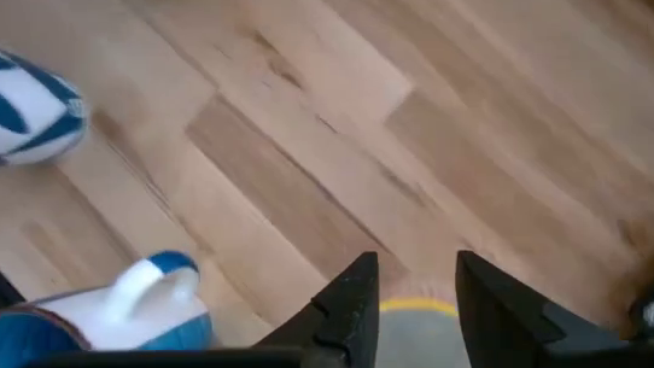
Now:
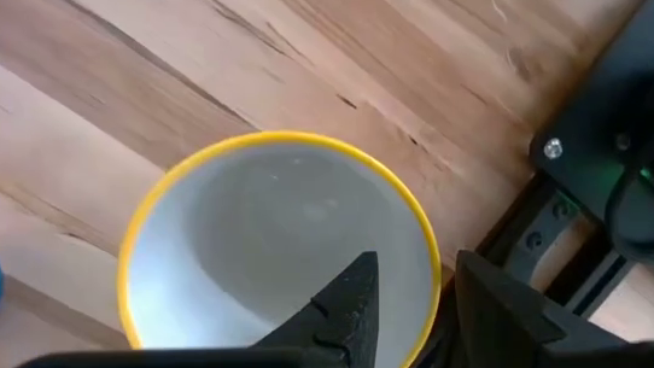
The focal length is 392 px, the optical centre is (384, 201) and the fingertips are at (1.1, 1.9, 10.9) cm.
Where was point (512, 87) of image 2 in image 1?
[616, 250]
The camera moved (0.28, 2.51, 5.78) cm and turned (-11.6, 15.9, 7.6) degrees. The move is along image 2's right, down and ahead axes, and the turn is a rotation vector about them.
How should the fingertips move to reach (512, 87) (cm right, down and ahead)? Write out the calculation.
In image 1: (616, 250)
Lens distortion: small
Without the rotation = (616, 250) rotated by (11.6, -15.9, -7.6) degrees = (486, 148)
Parallax in y = 148 - 87 = 61 px
Pixels from centre = 148 - 201 = -53 px
Depth = (focal length * move down - pixels from centre * move ahead) / parallax = (392 * 2.51 - (-53) * 5.78) / 61 = (983.92 - (-306.34)) / 61 = 1290.26 / 61 = 21.2 cm
Right of the camera = (x - centre x) * depth / focal length = (512 - 384) * 21.2 / 392 = 6.9 cm
Down from the camera = (y - centre y) * depth / focal length = (87 - 201) * 21.2 / 392 = -6.2 cm
From the fingertips = (right, down, depth) - fingertips = (6.9, -6.2, 21.2) - (1.1, 1.9, 10.9) = (5.8, -8.1, 10.3) cm
Between the fingers? no
